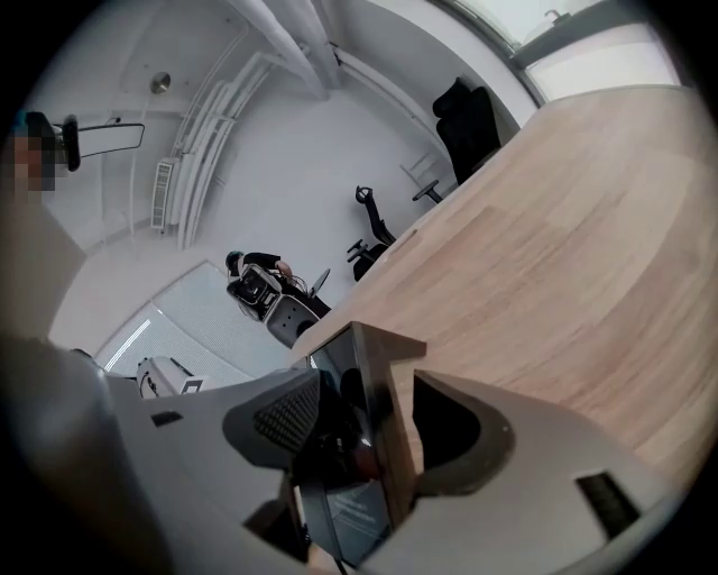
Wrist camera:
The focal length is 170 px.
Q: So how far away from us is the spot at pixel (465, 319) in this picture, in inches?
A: Somewhere near 6.4 inches.
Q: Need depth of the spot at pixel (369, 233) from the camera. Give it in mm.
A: Around 2081 millimetres.
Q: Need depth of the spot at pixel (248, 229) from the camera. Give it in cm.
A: About 210.5 centimetres.
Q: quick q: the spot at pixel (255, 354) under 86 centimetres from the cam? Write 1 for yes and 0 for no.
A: 0
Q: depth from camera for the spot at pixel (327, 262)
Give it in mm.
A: The spot at pixel (327, 262) sits about 2287 millimetres away.
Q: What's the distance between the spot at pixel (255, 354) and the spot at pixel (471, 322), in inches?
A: Looks like 98.4 inches.
